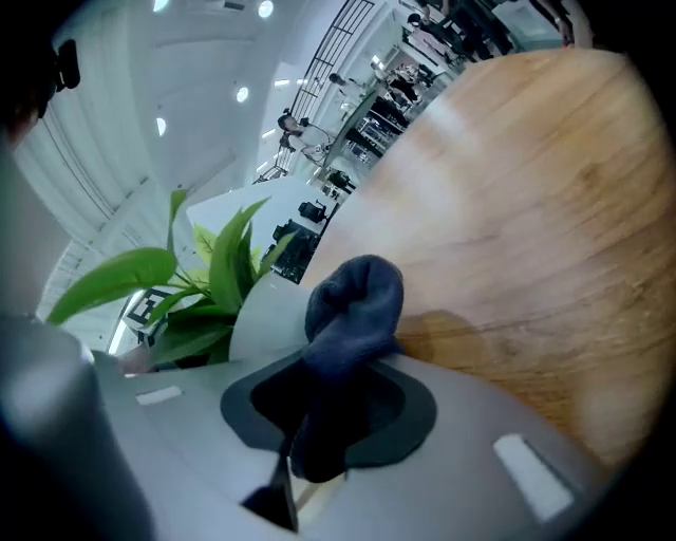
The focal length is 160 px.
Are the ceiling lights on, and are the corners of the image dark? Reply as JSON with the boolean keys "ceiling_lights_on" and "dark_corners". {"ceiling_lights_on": true, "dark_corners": true}
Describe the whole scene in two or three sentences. A tilted wide-angle view shows a wood-grain surface beside a leafy plant, with a dark piece of fabric and a smooth grey surface in the foreground. Behind them is a large, bright indoor space with a white ceiling, and several people are standing in the distance.
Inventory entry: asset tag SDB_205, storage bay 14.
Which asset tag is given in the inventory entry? The asset tag is SDB_205.
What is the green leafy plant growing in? A white pot
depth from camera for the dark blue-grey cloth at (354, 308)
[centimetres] It's about 8.3 cm away.
